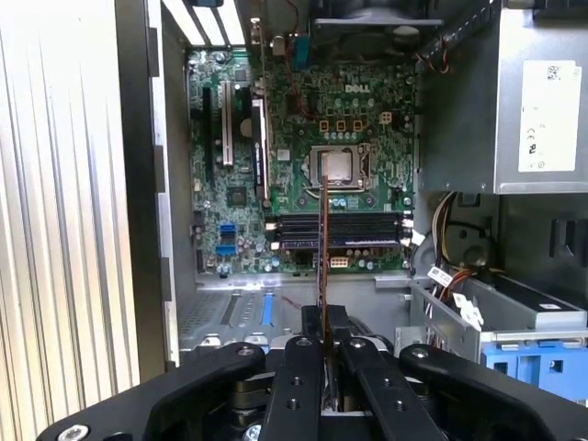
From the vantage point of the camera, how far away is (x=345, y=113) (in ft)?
1.298

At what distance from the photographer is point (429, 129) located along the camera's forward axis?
382 millimetres

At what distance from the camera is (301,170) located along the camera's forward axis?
0.401 meters

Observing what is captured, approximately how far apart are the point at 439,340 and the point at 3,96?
526 mm

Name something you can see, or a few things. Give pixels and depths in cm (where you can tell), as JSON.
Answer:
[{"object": "processor", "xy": [335, 167], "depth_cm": 39.6}, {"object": "stick", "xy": [324, 238]}]

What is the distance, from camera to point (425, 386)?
4.24 inches

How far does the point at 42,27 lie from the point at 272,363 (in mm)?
454

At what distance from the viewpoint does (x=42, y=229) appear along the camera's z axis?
0.411 meters

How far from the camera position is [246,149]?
1.297 ft

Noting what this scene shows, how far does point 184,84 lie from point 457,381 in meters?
0.376

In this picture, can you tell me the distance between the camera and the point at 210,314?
33.8 cm

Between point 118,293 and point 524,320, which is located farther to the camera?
point 118,293

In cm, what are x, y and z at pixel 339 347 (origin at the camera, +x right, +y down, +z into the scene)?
(1.5, 4.2, 12.3)

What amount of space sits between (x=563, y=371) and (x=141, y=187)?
1.106 feet

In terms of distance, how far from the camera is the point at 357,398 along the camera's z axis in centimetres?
9.8

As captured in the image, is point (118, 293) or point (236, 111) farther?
point (118, 293)

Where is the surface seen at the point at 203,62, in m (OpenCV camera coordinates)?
(-0.097, -0.173, 0.384)

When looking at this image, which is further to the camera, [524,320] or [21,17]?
[21,17]
